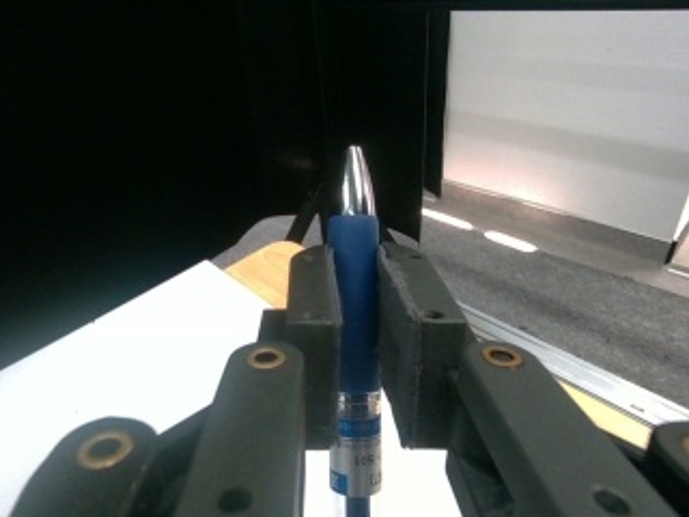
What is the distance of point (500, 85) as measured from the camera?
1488mm

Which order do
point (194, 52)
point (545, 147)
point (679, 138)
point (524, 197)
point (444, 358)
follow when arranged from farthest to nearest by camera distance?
point (524, 197), point (545, 147), point (679, 138), point (194, 52), point (444, 358)

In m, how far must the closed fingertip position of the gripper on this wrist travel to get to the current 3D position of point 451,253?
1.50

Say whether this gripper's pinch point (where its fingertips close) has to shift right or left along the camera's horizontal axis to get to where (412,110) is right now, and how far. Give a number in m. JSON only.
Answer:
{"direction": "right", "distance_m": 0.167}

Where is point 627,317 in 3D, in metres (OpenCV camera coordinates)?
(0.735, 0.154, 1.264)

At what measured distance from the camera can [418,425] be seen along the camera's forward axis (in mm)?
78

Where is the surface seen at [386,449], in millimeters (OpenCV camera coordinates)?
(25, 118, 291)

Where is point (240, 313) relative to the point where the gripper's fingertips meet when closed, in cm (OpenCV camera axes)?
(-9.3, 4.2, 29.2)

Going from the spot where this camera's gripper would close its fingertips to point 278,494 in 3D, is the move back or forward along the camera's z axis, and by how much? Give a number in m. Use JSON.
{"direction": "back", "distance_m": 0.068}

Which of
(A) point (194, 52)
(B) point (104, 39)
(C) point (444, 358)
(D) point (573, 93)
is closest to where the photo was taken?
(C) point (444, 358)

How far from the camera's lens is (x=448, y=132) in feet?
5.60

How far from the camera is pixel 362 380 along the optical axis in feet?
0.32

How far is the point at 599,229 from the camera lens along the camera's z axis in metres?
1.49

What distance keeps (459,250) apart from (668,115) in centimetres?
65.3

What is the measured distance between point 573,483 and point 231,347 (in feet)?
1.13

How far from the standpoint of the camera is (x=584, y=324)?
125.8 centimetres

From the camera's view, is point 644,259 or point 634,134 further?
point 644,259

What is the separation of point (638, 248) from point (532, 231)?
301 millimetres

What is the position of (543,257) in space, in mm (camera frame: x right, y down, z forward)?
(620, -3, 1506)

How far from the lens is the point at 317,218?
4.999 feet

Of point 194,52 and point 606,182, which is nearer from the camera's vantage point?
point 194,52

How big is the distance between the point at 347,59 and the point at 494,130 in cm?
59.8

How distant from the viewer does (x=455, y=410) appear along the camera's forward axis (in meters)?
0.07

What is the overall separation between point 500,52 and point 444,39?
0.19 meters

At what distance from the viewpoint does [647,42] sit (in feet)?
3.88

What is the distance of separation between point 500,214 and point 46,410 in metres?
1.58

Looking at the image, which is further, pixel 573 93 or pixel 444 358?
pixel 573 93
